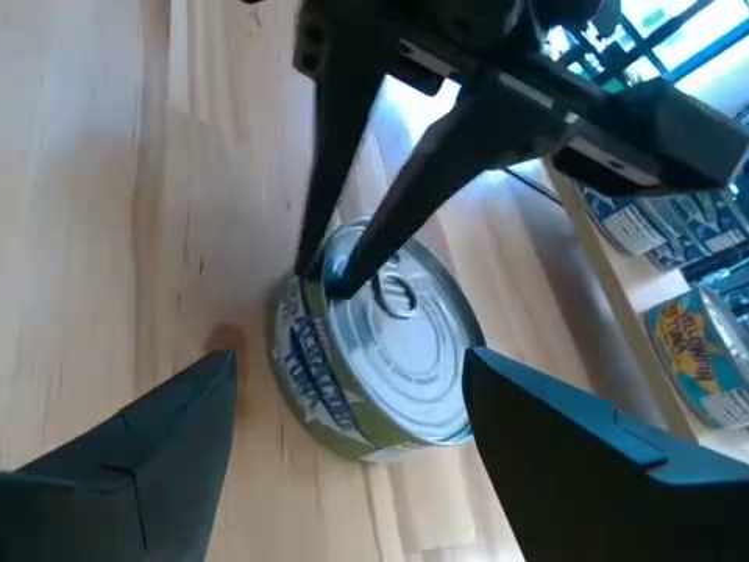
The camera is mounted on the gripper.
Query: Drag the blue yellowfin tuna tin located at (702, 344) horizontally toward the nearest side edge of the frame. Which of its sides is at the back, left or right?
Result: left
Query: Suppose two copies of the blue yellowfin tuna tin located at (702, 344) slid sideways at the same speed in opposite directions. Which way, right or left, is the one that exits the photo first going?
Result: right
